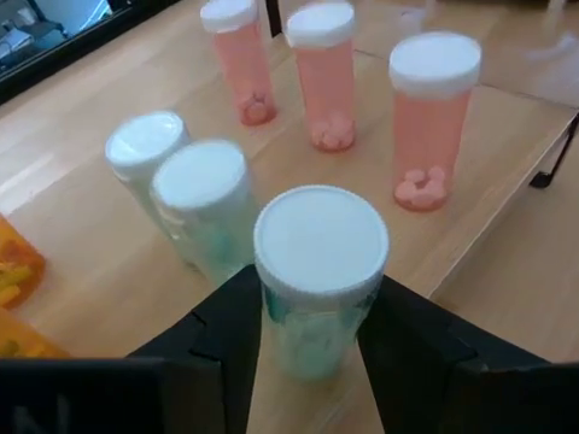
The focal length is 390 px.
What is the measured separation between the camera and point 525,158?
0.559 feet

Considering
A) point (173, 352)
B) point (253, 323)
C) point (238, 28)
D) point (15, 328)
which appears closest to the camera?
point (173, 352)

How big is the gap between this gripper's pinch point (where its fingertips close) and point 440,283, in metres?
0.057

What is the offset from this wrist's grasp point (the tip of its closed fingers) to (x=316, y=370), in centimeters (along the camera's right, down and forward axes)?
(0.3, 2.6, 0.6)

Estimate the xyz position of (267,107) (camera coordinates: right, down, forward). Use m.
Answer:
(-0.013, -0.060, 0.216)

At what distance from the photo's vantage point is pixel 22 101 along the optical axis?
0.400 m

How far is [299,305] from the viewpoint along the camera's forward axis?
74mm

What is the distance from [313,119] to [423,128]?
6.6 cm

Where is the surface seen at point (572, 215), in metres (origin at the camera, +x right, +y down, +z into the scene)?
(0.142, -0.001, 0.201)

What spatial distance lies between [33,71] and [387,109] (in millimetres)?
412

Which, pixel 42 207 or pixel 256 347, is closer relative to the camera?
pixel 256 347

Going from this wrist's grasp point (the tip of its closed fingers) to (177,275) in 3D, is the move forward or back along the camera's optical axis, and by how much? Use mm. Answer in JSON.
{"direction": "forward", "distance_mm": 50}

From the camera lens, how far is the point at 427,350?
0.065 metres

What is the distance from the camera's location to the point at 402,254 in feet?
0.490

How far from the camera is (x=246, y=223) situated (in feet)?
0.361

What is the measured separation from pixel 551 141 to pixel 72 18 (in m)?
3.707

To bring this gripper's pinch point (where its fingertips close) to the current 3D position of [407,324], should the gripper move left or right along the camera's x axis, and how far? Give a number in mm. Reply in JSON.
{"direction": "right", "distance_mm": 17}

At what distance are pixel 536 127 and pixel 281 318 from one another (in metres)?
0.161

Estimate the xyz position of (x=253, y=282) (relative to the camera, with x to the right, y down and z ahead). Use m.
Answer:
(-0.009, 0.016, 0.093)

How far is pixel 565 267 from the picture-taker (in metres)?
0.184

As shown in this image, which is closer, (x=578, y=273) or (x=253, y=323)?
(x=253, y=323)

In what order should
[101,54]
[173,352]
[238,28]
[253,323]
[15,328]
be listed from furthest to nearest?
[101,54]
[238,28]
[15,328]
[253,323]
[173,352]

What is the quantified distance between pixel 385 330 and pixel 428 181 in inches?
3.40

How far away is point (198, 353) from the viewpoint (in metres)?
0.061

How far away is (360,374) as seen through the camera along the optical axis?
0.124 metres

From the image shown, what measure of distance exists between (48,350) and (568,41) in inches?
15.02

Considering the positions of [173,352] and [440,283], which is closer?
[173,352]
